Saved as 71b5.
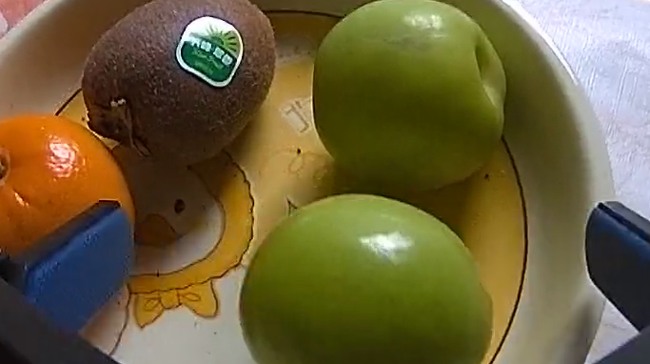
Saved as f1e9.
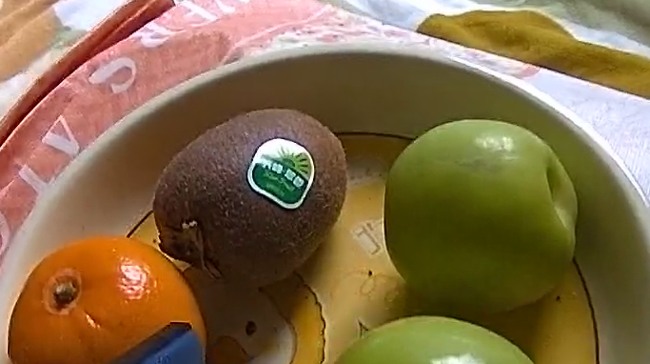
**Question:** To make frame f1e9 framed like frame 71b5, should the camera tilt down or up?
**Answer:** Down

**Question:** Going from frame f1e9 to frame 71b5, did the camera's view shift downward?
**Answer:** Yes

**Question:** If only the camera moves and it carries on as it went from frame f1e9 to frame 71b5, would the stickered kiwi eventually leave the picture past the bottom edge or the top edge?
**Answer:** The top edge

